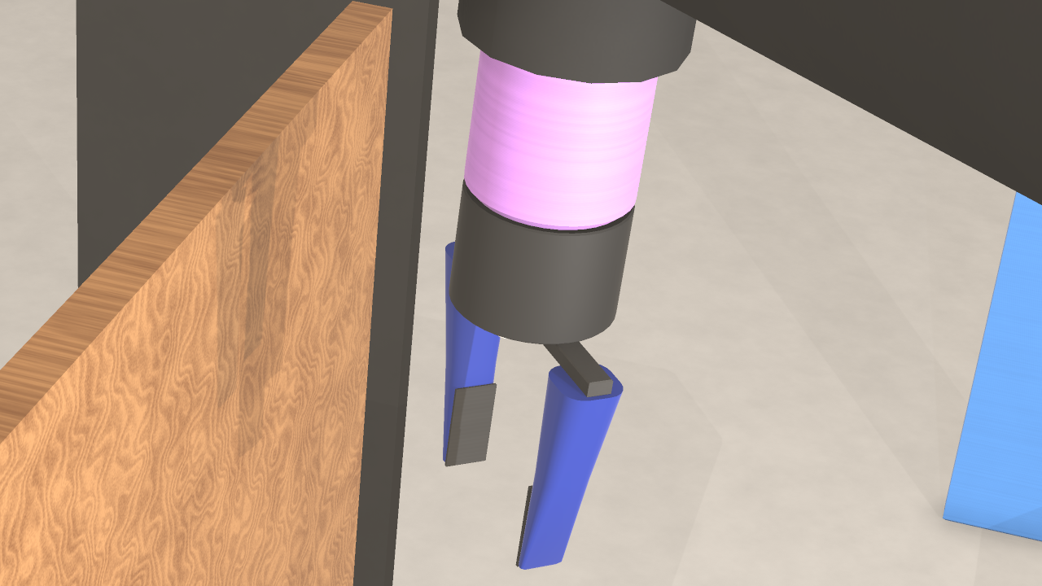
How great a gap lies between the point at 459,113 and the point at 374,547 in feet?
4.321

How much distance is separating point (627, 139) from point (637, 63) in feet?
0.116

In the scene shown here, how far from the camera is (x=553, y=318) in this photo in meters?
0.756

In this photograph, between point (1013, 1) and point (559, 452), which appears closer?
point (1013, 1)

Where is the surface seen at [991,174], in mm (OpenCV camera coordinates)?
(79, -20, 369)

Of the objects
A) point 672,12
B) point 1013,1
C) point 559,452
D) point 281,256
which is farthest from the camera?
point 281,256

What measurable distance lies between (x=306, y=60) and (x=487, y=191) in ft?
0.857

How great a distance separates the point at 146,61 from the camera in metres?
2.068

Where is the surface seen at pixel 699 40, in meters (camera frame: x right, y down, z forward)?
(0.309, -0.437, 3.813)

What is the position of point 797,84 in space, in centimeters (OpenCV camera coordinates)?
(46.2, -34.9, 368.5)

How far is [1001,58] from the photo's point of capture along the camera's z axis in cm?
33.4

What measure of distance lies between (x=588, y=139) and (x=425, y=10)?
1267 millimetres

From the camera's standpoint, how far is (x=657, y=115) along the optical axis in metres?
3.521

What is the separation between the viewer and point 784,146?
346.3 centimetres

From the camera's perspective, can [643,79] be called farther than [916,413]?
No

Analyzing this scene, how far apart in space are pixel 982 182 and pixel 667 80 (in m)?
0.557

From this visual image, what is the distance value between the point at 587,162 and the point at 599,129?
0.012m

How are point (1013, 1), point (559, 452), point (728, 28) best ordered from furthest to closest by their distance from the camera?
point (559, 452) > point (728, 28) > point (1013, 1)

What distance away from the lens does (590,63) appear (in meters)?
0.698

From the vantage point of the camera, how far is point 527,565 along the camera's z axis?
0.800 meters

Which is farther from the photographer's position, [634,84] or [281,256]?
[281,256]

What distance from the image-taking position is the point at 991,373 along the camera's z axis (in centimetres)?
248.9

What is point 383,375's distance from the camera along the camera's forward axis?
2.160 meters
